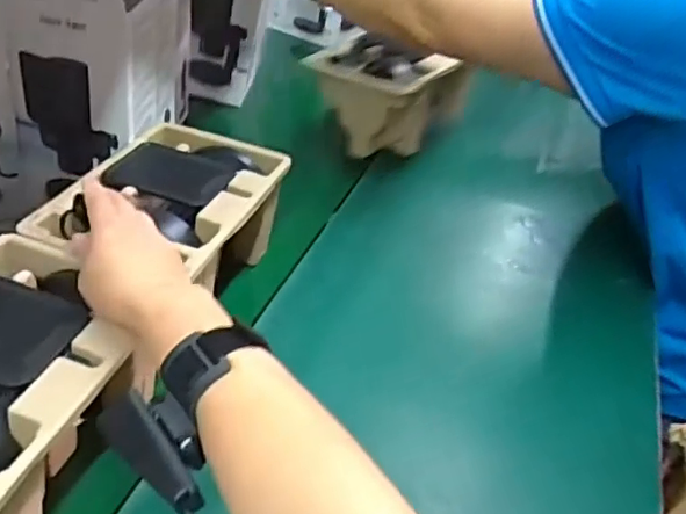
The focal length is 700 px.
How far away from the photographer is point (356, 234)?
76.3cm

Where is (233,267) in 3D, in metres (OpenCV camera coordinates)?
(-0.111, 0.011, 0.703)

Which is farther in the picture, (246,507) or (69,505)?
(69,505)

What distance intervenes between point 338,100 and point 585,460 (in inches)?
19.43

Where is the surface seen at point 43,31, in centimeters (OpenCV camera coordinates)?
(-26.2, -19.7, 59.9)

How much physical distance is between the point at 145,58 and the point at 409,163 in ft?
1.25

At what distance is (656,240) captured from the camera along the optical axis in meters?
0.75

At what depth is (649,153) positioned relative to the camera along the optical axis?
727 mm

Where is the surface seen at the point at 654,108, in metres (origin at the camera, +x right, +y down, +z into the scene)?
(0.296, -0.142, 0.683)

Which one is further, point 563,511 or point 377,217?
point 377,217

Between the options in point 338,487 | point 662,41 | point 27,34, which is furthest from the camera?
point 662,41

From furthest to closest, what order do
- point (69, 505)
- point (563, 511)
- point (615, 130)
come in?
point (615, 130)
point (563, 511)
point (69, 505)

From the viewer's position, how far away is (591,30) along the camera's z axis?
0.68 metres

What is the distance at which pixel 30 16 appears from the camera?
23.22 inches

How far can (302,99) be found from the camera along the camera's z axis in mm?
1289

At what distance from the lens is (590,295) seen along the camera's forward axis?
74.1 cm

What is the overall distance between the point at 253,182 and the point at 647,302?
41.8 cm

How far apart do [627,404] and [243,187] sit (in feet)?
1.21

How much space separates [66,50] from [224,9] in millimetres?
361

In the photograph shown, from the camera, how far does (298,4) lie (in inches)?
49.32

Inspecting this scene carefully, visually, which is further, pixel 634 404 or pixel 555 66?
pixel 555 66

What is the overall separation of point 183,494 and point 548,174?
78.5cm

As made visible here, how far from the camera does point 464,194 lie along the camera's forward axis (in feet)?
2.97
